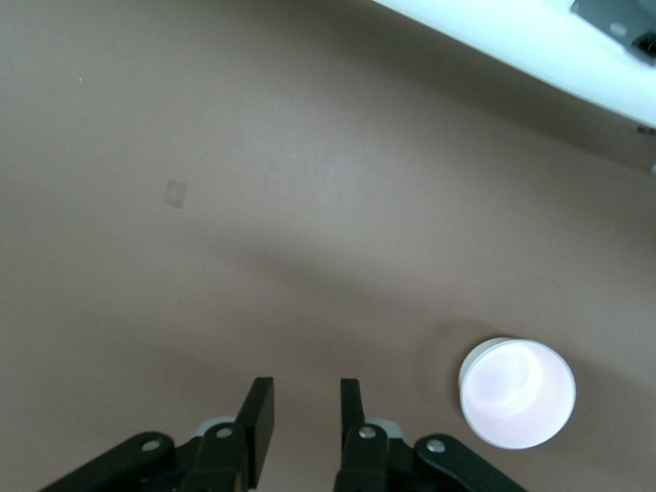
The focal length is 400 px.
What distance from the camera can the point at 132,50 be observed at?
0.436 metres

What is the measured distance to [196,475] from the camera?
91mm

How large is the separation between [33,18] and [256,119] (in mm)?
265

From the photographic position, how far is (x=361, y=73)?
43.8cm

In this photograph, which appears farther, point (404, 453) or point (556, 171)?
point (556, 171)

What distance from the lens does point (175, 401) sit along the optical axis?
0.473m

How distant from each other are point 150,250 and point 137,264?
0.074 ft

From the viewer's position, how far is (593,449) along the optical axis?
1.572ft

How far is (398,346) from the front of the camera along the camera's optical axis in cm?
46.7

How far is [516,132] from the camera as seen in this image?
0.444 m

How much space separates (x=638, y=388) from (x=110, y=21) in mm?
741

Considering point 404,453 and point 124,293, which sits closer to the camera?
point 404,453

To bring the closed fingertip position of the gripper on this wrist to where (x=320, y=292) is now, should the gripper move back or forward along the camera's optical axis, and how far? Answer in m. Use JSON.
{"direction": "forward", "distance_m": 0.297}

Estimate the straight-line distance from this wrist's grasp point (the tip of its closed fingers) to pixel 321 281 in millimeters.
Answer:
297

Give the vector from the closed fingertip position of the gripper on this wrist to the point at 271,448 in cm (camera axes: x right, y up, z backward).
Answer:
(-6.2, -17.8, -31.4)

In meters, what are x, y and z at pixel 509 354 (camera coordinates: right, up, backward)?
(0.206, -0.120, -0.456)

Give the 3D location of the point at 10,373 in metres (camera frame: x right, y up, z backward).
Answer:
(-0.382, -0.147, -0.470)

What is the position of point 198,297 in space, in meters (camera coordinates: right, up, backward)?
(-0.154, -0.055, -0.461)

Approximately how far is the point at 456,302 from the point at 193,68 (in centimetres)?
39.9

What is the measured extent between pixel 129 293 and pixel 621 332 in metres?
0.580

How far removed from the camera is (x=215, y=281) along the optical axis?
1.507ft

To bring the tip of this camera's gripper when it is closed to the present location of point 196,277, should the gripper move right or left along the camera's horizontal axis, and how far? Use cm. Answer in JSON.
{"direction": "left", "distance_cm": 14.6}

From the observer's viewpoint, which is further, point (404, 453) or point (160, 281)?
point (160, 281)

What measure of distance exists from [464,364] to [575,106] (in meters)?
0.318

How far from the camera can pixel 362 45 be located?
43.6 cm
